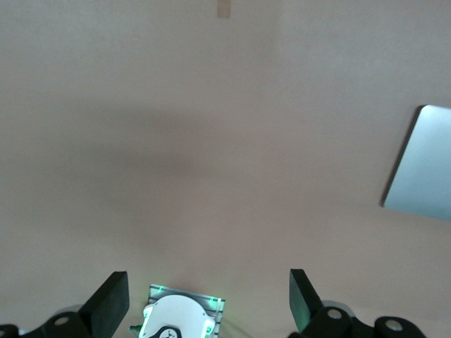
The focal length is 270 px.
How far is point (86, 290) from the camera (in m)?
0.728
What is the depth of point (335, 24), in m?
0.465
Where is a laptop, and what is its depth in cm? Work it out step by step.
Position in the image: (421, 163)
Opposite edges: (416, 213), (436, 106)
Apparent size = √((436 − 416)² + (213 − 106)²) = 109 px
Physical size ≈ 21.5 cm
Distance from the camera = focal length × physical size ÷ apparent size = 270 × 21.5 ÷ 109 = 53.3 cm
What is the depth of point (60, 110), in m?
0.568
